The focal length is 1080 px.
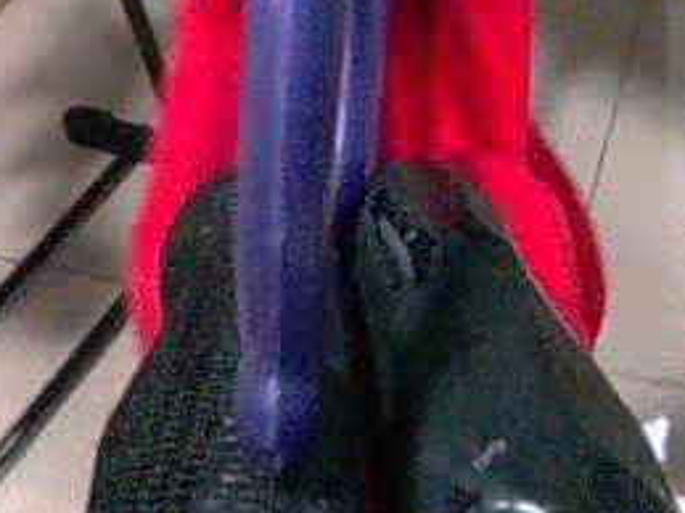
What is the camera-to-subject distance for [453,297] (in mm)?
71

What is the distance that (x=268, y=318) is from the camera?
0.202ft

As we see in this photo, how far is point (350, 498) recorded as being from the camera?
6.3 cm

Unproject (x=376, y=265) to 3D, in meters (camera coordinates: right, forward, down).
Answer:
(0.002, 0.077, 0.001)

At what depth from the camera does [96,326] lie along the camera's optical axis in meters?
1.070

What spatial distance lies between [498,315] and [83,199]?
1.154 metres

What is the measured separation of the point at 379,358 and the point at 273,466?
1.3 cm

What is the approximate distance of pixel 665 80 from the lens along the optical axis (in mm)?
1139

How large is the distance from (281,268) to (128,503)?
0.016 metres

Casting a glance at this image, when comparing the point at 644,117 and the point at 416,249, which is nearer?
the point at 416,249

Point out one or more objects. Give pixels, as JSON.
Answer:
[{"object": "purple hanger", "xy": [310, 6]}]

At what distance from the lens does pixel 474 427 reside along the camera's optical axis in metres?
0.063

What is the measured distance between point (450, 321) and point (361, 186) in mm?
24

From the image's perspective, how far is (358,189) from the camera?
90mm

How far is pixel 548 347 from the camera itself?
0.222 feet

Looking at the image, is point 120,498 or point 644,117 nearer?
point 120,498

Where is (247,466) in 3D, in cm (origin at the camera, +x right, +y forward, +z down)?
(-0.5, 6.1, 1.2)
